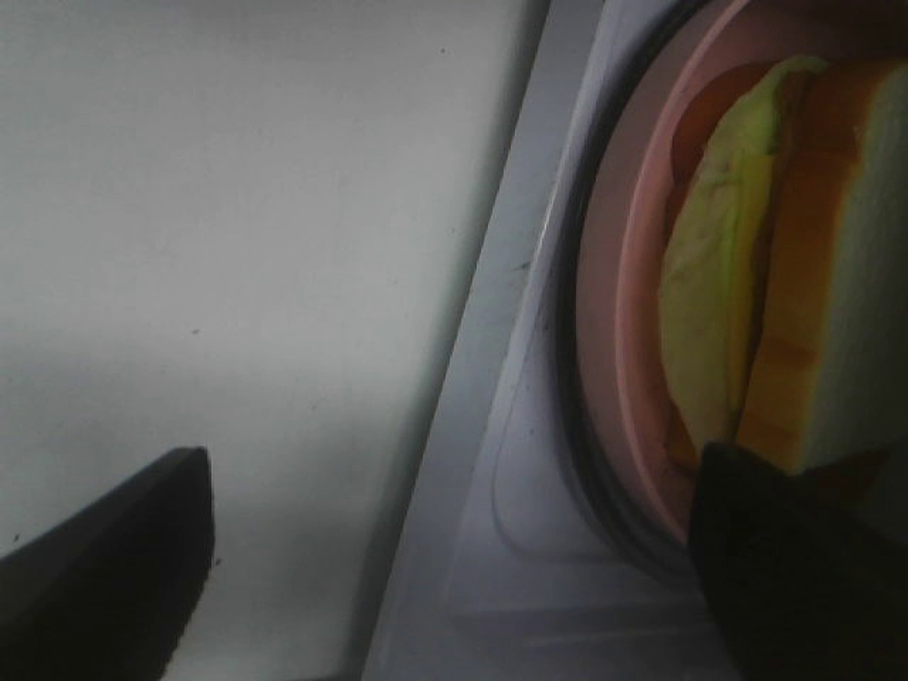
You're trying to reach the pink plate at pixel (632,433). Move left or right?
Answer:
Right, I think.
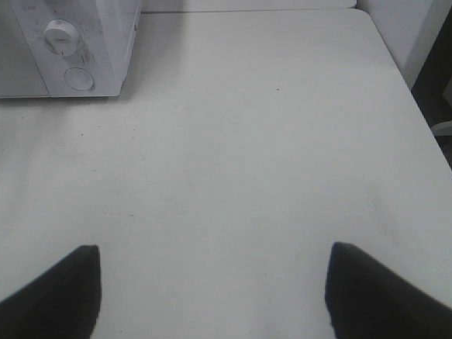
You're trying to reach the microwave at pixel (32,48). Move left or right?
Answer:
Left, I think.
